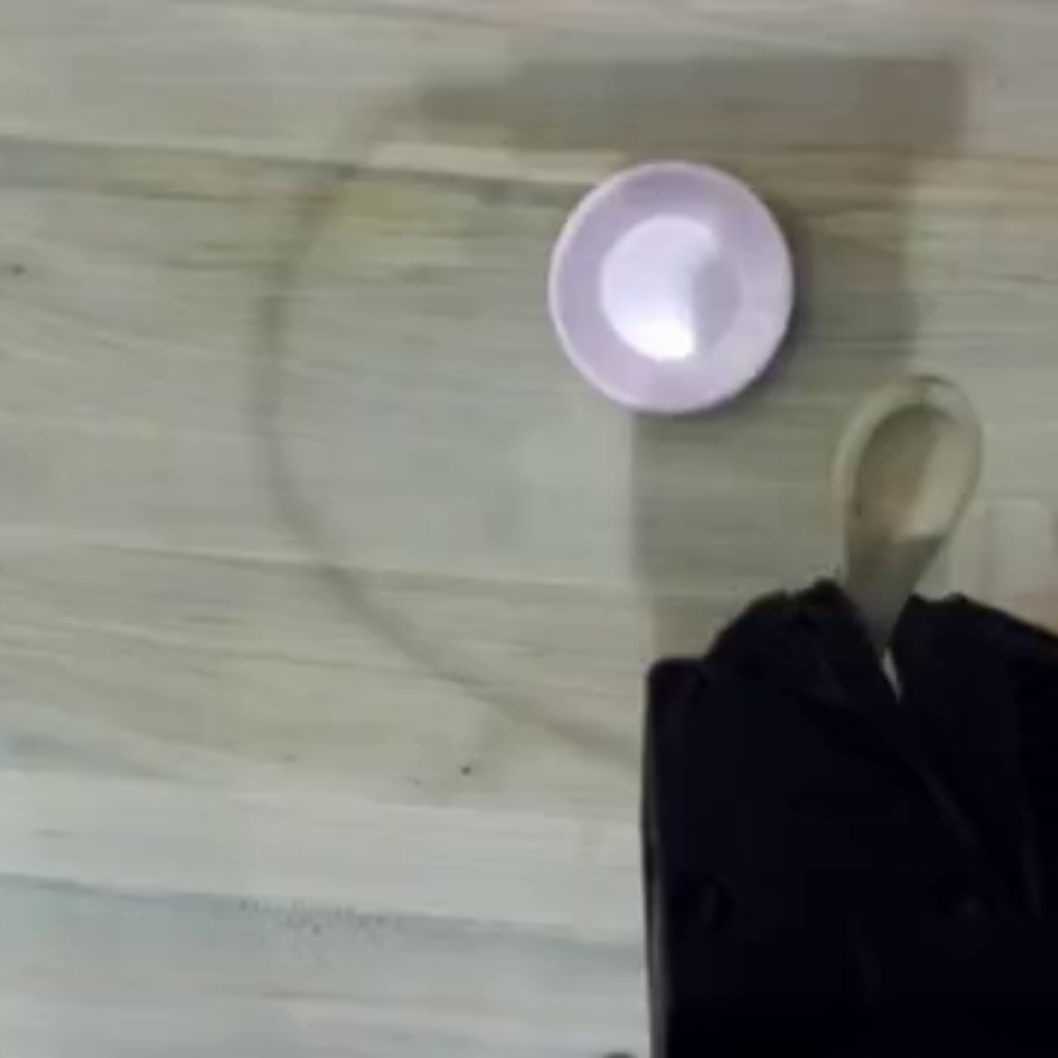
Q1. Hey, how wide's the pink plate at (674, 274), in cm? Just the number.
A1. 7.8

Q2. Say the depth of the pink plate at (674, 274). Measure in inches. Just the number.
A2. 13.8

